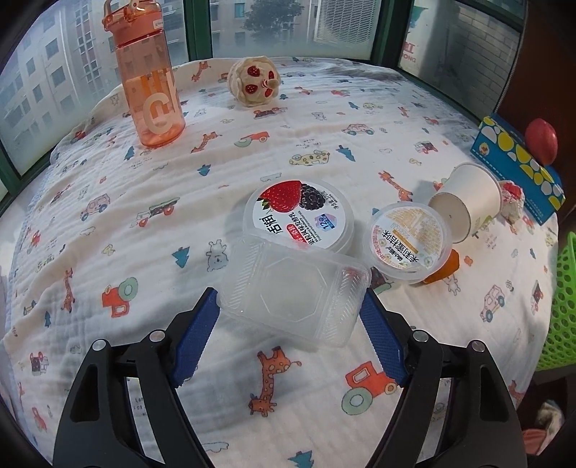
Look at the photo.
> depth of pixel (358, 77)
Roughly 0.474 m
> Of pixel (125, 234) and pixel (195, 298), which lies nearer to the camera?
Pixel (195, 298)
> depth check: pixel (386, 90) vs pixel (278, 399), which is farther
Pixel (386, 90)
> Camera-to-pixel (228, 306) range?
Roughly 0.121 m
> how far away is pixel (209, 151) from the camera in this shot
Roughly 0.245 m
